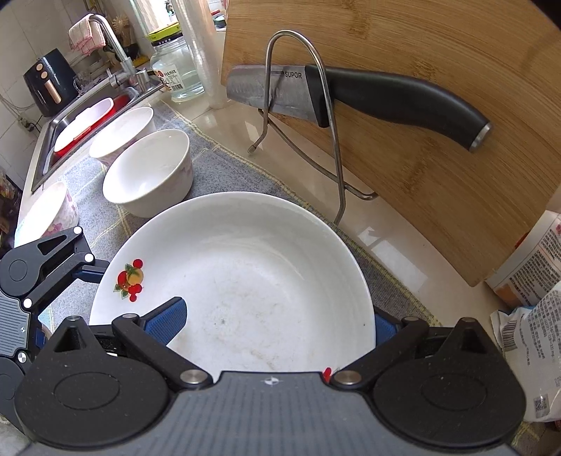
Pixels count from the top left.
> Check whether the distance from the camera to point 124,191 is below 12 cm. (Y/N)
N
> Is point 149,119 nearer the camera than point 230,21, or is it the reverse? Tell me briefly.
Going with point 230,21.
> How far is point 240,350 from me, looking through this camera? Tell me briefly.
It's roughly 13.6 cm from the lens.
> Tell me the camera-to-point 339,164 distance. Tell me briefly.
17.8 cm.
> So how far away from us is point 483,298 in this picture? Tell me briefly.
About 15.9 cm from the camera.
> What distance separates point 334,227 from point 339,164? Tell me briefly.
Somewhere around 5.9 cm.
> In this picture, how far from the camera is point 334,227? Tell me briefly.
Somewhere near 21.7 cm.
